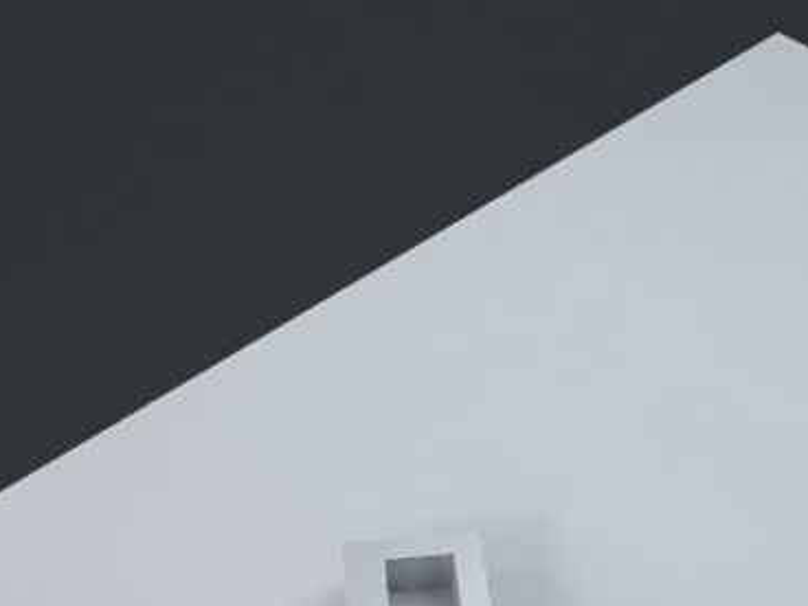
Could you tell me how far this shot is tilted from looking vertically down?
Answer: 46 deg
